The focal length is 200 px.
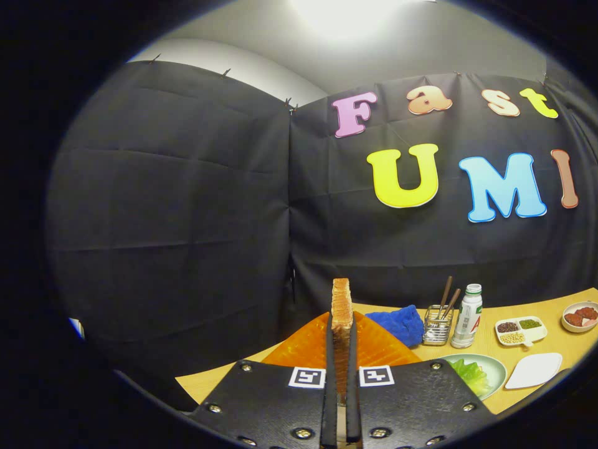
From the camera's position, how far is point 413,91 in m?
0.688

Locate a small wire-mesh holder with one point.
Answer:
(437, 327)

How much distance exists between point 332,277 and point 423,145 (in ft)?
2.613

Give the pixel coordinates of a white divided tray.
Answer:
(522, 327)

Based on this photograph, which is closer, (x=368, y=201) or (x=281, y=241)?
(x=368, y=201)

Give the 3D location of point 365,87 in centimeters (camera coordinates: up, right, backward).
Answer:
(89.7, 31.1, -85.8)

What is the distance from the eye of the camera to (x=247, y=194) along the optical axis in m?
0.902

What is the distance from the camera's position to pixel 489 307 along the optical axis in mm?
456

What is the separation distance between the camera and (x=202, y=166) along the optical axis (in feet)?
2.432

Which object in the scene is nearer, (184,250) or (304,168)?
(184,250)

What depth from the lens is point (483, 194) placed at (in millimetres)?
511

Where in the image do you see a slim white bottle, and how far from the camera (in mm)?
[467,318], 288 mm

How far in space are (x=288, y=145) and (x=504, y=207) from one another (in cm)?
111.7

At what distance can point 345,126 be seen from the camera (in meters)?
0.914

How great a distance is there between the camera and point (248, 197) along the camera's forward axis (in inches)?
35.64

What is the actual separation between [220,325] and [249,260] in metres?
0.357

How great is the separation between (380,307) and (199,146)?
1056 mm

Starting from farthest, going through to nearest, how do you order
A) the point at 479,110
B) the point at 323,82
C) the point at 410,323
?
1. the point at 323,82
2. the point at 479,110
3. the point at 410,323

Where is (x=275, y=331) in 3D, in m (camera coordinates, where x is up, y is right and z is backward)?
(-0.624, -0.151, -0.921)

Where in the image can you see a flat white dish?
(534,370)

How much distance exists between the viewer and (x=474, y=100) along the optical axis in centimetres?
48.5

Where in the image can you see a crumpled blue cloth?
(400,324)

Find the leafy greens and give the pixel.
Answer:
(471,374)
